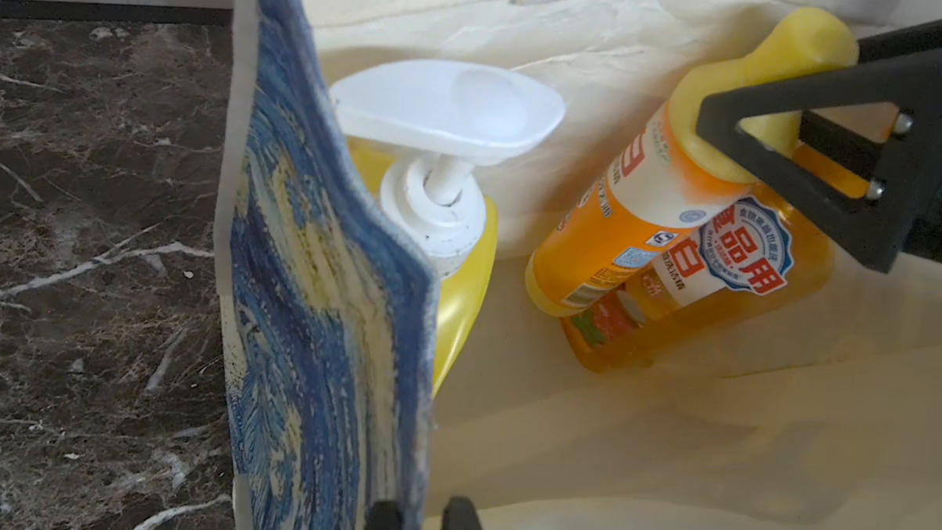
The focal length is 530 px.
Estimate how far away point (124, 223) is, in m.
0.373
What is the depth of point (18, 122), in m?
0.381
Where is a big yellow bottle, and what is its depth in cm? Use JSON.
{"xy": [672, 181], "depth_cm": 23.3}
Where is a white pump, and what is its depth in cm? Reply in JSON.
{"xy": [469, 112], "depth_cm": 12.0}
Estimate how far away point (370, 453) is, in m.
0.093
